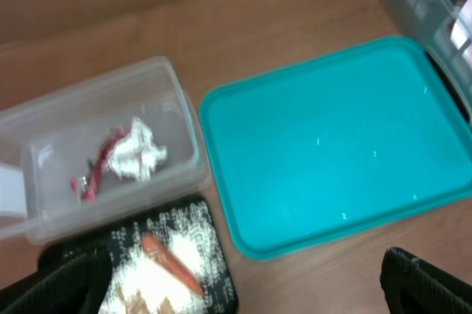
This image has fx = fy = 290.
[request] Confirm or deny: the teal tray is wider than 10 inches.
a. No
b. Yes
[reply] b
